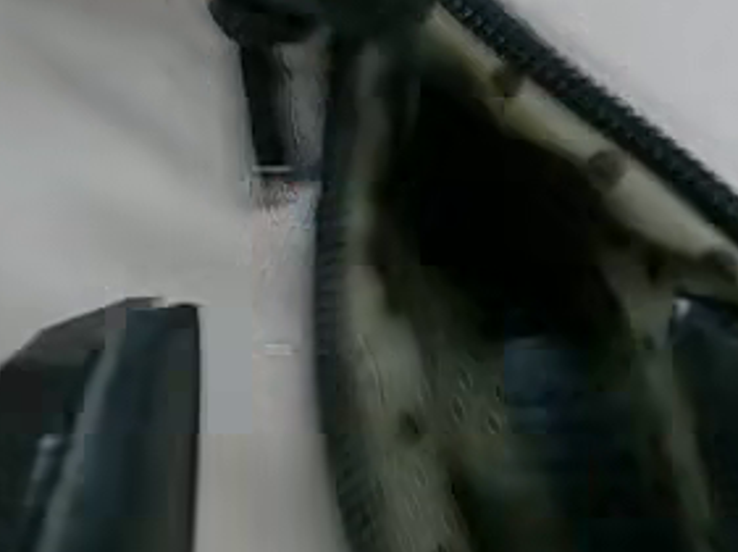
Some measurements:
Operator: Which is the more distant of the spot at pixel <22, 390> and the spot at pixel <495, 369>?
Robot: The spot at pixel <495, 369>.
Operator: How much distance separates the camera from the spot at pixel <736, 411>? I need it in millimetres.
Robot: 90 millimetres.
Operator: farther from camera: the spot at pixel <106, 93> or the spot at pixel <27, 432>?
Robot: The spot at pixel <106, 93>.
Operator: Is the separation between the spot at pixel <22, 95> and the camera under 90 millimetres? Write 1 for yes and 0 for no.
Robot: 0
Operator: Depth to the spot at pixel <705, 450>, please. I need it in millimetres.
Robot: 98 millimetres.
